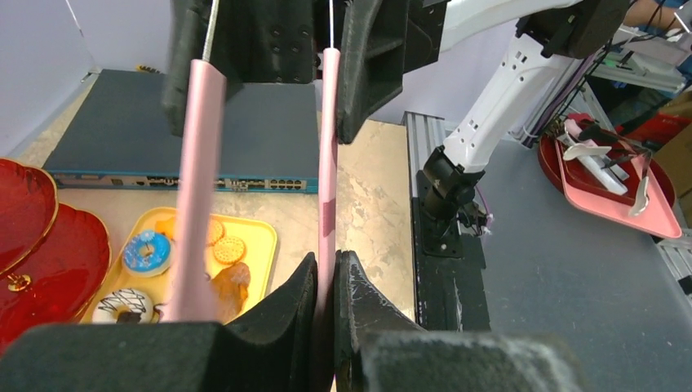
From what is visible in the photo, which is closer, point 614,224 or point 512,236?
point 512,236

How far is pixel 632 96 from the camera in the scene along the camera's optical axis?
1.26 meters

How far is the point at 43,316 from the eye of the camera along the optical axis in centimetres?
44.9

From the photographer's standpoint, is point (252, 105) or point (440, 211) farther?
point (252, 105)

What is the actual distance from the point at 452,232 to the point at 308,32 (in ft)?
1.72

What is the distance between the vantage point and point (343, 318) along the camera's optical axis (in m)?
0.08

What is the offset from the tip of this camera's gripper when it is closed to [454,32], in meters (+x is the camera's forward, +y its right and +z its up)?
(0.161, 0.099, 0.173)

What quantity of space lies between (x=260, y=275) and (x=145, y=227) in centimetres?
20.2

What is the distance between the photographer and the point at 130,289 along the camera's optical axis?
1.521 ft

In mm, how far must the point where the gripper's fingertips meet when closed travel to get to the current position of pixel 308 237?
454

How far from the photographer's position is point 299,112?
73.0 centimetres

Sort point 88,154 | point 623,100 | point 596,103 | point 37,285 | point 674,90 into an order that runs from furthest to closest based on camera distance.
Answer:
1. point 623,100
2. point 674,90
3. point 596,103
4. point 88,154
5. point 37,285

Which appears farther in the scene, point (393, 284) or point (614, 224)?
point (614, 224)

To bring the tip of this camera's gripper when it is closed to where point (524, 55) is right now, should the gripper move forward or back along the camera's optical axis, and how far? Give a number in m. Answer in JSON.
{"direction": "forward", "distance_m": 0.267}

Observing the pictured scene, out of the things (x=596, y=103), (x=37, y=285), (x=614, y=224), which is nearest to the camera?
(x=37, y=285)

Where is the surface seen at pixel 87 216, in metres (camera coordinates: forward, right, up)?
(0.516, -0.392, -0.025)

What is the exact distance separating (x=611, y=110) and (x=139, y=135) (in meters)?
1.54

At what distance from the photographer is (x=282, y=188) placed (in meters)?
0.64

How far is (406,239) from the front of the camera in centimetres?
62.6

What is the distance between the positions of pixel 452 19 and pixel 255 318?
30.5cm

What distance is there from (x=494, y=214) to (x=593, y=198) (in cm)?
20.9

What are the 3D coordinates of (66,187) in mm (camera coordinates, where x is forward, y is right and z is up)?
(578, -474, 20)

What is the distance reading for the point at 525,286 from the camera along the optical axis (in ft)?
1.96

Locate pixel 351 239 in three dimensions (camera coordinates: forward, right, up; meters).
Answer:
(0.607, 0.000, -0.069)

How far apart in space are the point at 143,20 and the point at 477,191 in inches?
30.70

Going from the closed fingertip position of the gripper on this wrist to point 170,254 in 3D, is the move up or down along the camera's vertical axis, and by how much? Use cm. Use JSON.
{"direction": "down", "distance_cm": 5.6}

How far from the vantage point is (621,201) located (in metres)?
0.70
